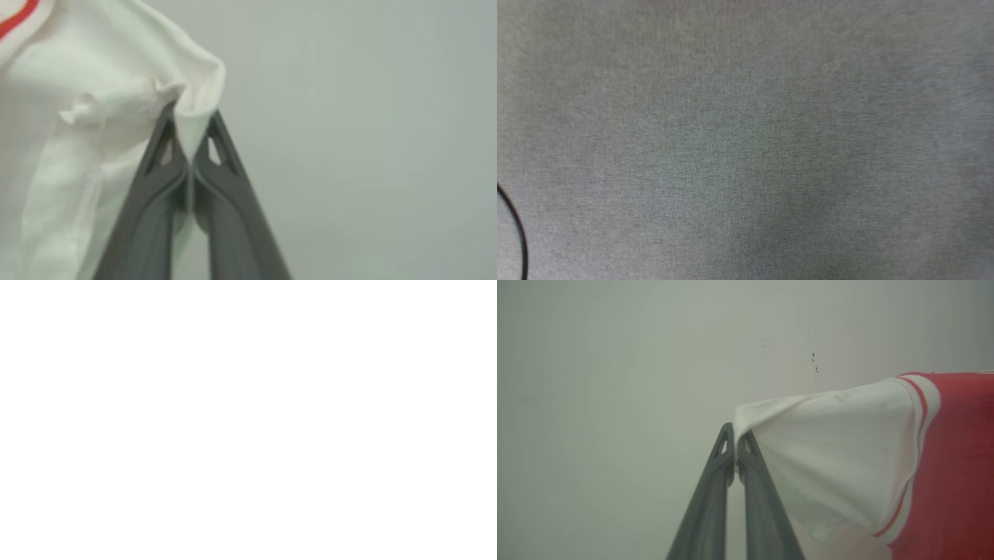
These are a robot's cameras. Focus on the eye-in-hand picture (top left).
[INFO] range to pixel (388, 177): 35.3 cm
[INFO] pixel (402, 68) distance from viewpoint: 31.7 cm
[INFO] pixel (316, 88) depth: 31.2 cm
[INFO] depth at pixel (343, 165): 34.2 cm
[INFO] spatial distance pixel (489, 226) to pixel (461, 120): 11.0 cm
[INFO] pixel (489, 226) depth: 39.0 cm
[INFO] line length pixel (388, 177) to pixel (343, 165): 4.0 cm
